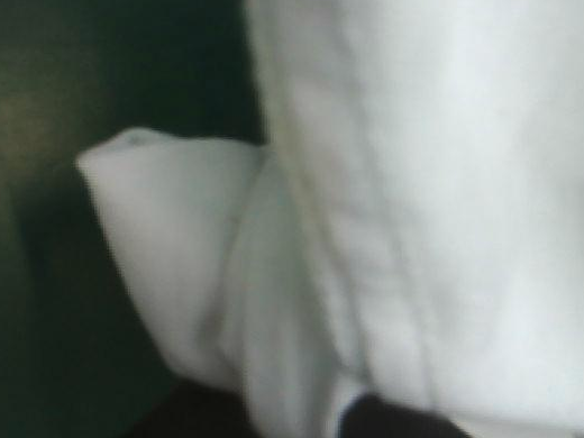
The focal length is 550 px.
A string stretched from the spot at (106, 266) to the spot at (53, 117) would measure 3.2 cm.
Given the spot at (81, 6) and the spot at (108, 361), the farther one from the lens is the spot at (108, 361).
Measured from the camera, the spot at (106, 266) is 11.4 cm away.
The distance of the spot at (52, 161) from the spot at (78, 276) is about 2.5 cm.
